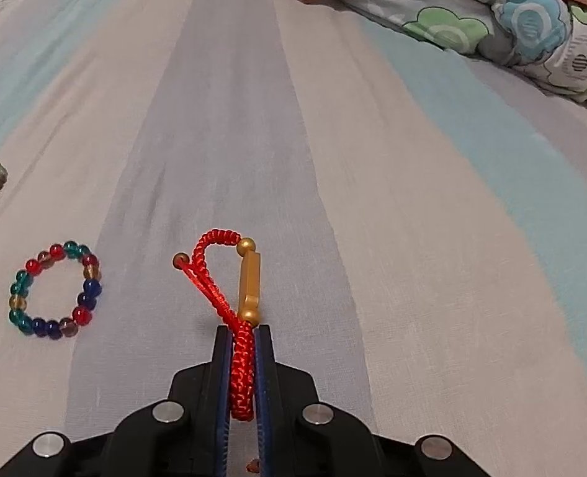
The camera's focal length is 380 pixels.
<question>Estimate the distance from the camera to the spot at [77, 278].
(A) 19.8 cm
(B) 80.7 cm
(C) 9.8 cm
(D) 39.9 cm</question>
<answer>A</answer>
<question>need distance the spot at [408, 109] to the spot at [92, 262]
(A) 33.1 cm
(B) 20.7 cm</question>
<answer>A</answer>
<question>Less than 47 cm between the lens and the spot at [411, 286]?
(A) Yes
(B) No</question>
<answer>A</answer>
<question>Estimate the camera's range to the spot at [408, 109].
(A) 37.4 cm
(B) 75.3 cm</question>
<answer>A</answer>
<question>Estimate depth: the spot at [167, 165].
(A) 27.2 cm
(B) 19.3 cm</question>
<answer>A</answer>
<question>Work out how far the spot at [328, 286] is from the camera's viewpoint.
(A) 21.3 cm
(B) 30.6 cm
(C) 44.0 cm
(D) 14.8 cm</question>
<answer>A</answer>
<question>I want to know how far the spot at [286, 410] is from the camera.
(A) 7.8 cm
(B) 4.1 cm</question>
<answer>A</answer>
